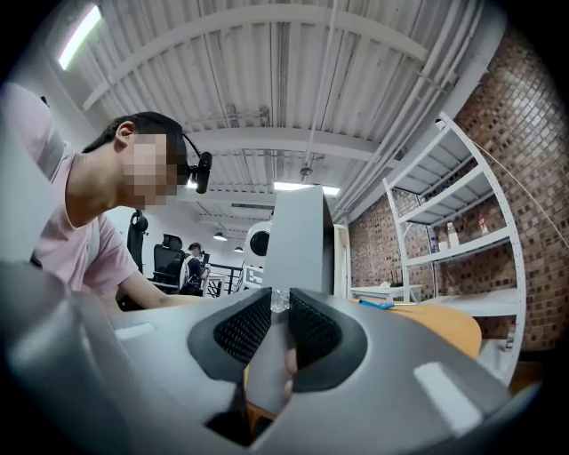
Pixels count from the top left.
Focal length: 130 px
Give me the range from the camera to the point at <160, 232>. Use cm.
294.2 centimeters
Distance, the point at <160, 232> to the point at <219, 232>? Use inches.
77.7 inches
